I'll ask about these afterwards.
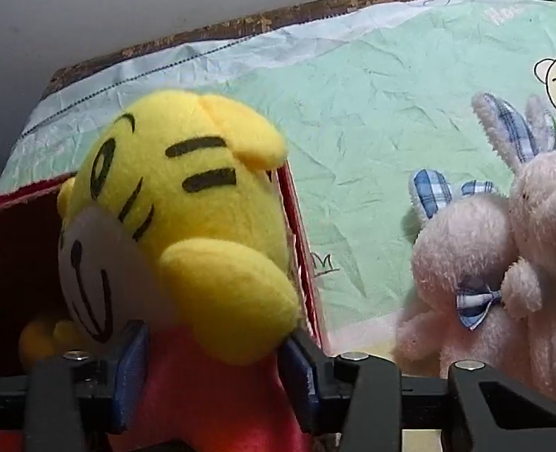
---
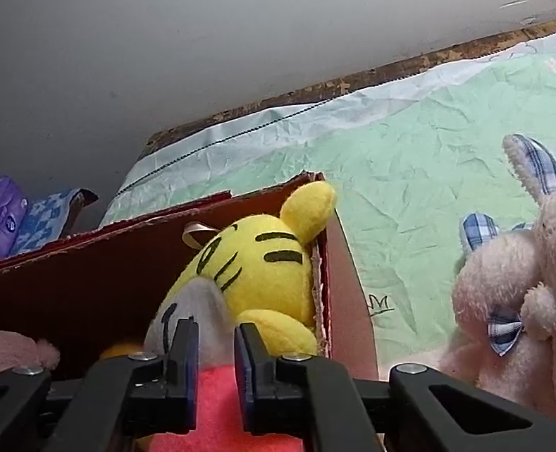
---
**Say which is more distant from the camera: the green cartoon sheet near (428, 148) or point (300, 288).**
The green cartoon sheet near (428, 148).

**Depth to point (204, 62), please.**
0.689 metres.

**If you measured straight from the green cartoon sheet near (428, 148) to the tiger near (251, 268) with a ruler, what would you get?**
0.316 metres.

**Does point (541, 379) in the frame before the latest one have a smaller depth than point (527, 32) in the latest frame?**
Yes.

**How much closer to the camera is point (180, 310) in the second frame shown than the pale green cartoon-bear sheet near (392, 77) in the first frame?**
0.225 metres.

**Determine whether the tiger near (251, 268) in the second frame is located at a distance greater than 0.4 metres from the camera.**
No.

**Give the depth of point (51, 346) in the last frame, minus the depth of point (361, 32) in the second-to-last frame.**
-0.168 metres.

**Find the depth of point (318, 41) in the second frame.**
0.660 metres.

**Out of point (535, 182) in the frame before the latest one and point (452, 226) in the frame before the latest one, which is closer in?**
Point (535, 182) in the frame before the latest one.

